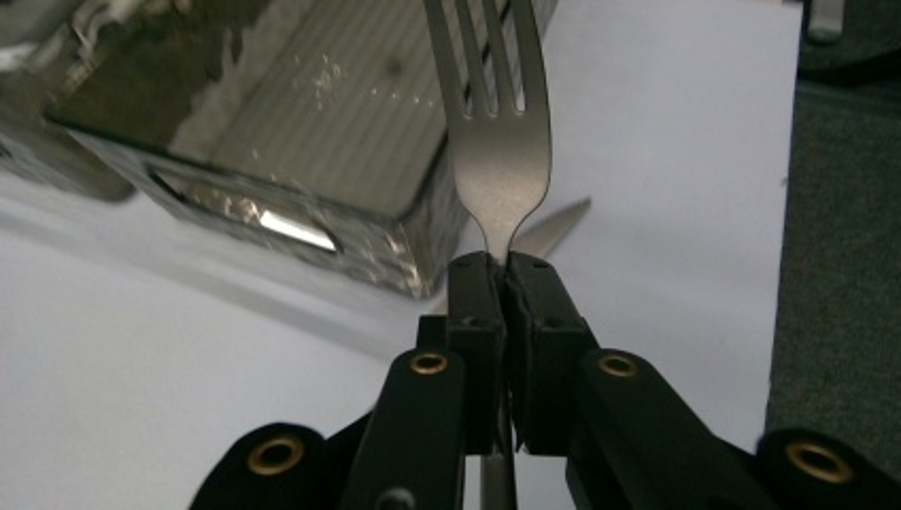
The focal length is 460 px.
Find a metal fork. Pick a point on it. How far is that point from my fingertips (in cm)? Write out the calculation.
Where the fingertips would meet: pixel (486, 290), depth ≈ 11.2 cm
Metal fork: pixel (498, 134), depth ≈ 12.6 cm
Ahead = object depth - fingertip depth = 12.6 - 11.2 = 1.4 cm
Right of the fingertips ≈ 0.5 cm
Down from the fingertips ≈ -4.2 cm
Total distance = √(ahead² + right² + down²) = √(1.4² + 0.5² + (-4.2)²) = 4.5 cm
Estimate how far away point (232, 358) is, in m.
0.205
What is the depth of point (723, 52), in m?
0.252
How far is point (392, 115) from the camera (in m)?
0.254
